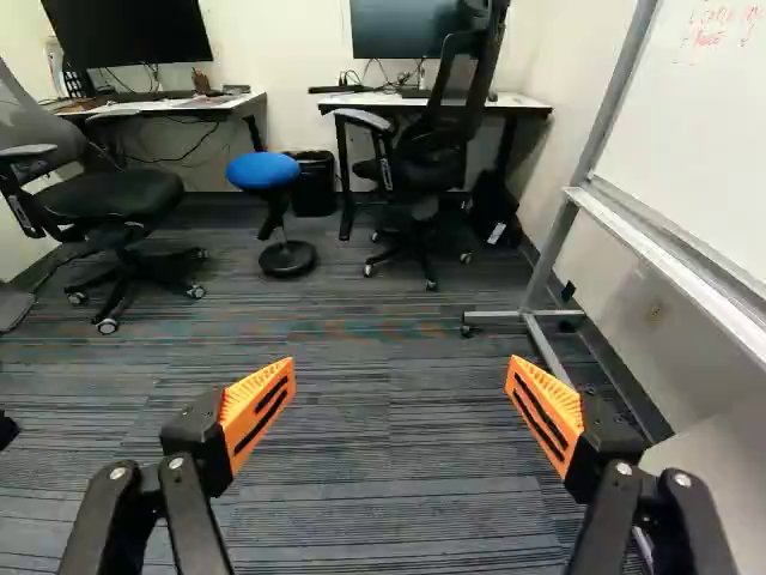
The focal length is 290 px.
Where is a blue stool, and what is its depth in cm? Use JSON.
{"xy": [265, 174], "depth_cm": 124.5}
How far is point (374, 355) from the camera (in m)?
1.232
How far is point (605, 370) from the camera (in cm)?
117.7
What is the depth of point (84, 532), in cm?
8.1
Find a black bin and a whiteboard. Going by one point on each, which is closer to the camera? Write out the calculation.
Black bin: pixel (312, 188), depth ≈ 204.8 cm
Whiteboard: pixel (685, 146), depth ≈ 57.3 cm
Comparison: 57.3 < 204.8
Answer: whiteboard
